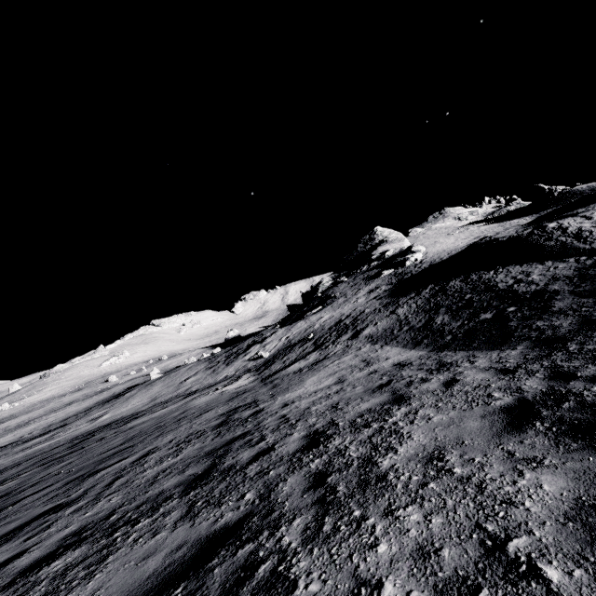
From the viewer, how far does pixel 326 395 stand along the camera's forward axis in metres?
8.83

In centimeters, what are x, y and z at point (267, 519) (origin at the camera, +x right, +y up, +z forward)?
(-33, -242, 326)

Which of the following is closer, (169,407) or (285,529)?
(285,529)

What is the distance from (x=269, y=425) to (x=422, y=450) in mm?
4469

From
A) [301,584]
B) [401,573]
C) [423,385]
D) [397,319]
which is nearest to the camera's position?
[401,573]

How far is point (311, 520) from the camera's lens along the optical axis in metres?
2.97

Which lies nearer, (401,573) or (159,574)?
(401,573)

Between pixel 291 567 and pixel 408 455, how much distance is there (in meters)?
1.89

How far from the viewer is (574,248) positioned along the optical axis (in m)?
15.3

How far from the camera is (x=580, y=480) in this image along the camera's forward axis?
2.39 meters

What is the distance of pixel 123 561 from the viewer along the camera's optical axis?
345 centimetres

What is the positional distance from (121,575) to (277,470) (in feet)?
6.79

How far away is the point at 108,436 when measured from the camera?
15.0 metres

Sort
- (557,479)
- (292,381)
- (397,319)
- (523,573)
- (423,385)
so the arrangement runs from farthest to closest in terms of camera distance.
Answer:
(397,319) > (292,381) > (423,385) > (557,479) > (523,573)

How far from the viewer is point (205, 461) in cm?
620

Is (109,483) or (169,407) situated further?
(169,407)

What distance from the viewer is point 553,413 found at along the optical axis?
3.62 metres

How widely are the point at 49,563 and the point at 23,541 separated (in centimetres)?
202

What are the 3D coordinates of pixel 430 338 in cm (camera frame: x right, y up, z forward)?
(558, -170, 1253)

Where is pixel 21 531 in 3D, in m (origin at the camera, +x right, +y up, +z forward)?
(-5.32, -4.50, 5.75)

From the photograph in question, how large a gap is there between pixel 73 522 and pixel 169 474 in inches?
64.4

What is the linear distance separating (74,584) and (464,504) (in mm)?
4233

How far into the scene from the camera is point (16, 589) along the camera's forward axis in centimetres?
363
